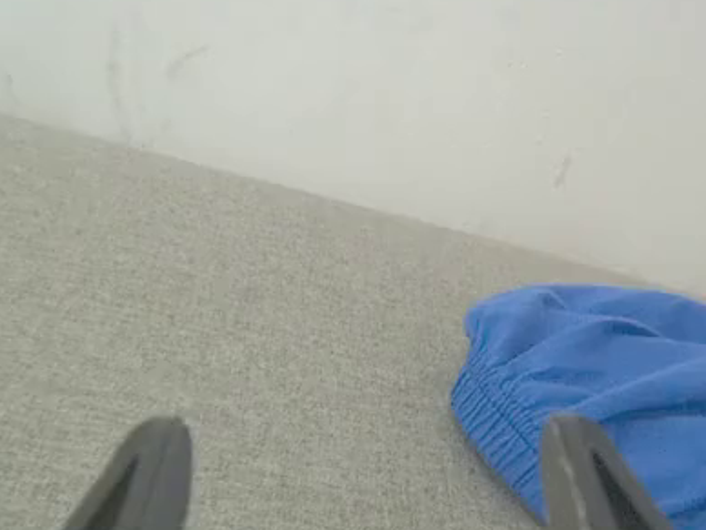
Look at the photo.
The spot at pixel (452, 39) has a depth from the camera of 488 millimeters.
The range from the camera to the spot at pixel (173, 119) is 519 millimeters.
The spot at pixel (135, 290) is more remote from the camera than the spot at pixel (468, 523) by 60 millimeters.
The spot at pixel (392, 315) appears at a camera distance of 307 millimeters.
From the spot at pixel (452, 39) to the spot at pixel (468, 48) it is 10 millimeters.
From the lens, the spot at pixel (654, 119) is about 507 millimeters away.
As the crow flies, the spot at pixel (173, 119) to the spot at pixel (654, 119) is 272 millimeters.
